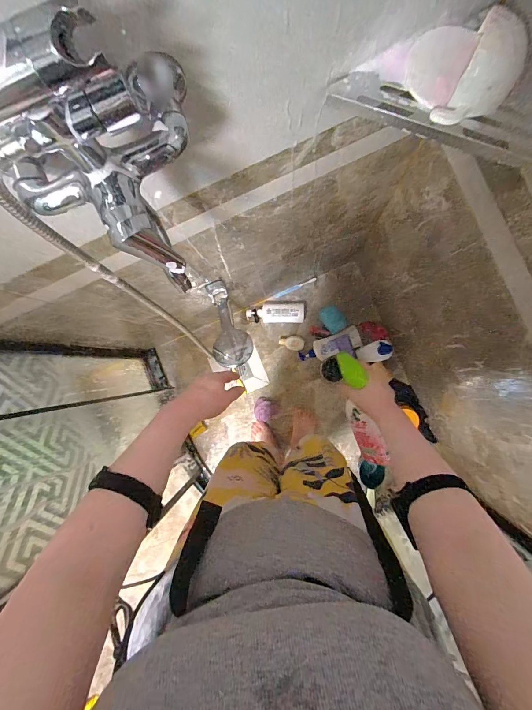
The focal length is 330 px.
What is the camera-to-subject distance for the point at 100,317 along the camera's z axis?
0.913 metres

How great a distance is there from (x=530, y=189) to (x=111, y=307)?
3.064ft

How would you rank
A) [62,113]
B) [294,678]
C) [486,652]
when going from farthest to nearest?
[486,652], [62,113], [294,678]

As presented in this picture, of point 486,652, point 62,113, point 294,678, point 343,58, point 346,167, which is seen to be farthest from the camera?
point 346,167

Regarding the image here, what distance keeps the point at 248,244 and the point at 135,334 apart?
0.721m

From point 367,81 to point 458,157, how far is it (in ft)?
0.888

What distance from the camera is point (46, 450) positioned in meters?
0.725

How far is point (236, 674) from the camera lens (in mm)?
213

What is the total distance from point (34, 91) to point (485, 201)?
627mm

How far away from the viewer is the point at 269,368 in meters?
1.427

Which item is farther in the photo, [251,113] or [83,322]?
[83,322]

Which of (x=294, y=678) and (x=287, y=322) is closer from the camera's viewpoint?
(x=294, y=678)

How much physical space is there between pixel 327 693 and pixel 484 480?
1087mm

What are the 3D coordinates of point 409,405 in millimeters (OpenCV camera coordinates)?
(583, 203, 1327)

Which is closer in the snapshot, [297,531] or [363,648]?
[363,648]

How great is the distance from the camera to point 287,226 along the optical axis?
76.2 cm

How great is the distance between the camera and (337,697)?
196mm

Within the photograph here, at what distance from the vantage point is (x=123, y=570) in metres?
0.323

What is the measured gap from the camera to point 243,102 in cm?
37.5

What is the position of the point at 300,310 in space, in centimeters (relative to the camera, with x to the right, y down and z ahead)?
(14.2, -18.5, 135.7)

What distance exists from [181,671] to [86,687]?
10.7cm

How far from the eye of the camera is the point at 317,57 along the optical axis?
361 mm

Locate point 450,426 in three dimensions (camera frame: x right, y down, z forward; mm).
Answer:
(646, 249, 1145)
